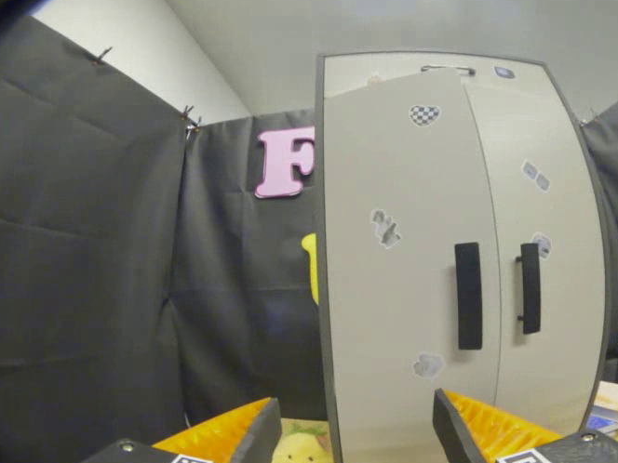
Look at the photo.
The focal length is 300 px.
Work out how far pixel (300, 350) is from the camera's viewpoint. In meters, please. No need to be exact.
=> 1.04 m from the camera.
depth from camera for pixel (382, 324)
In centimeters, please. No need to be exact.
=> Roughly 44 cm.
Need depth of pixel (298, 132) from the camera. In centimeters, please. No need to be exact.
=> Close to 133 cm.
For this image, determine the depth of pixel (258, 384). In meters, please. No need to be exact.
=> Around 1.01 m.
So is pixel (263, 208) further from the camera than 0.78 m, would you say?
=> Yes
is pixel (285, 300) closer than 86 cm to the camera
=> No
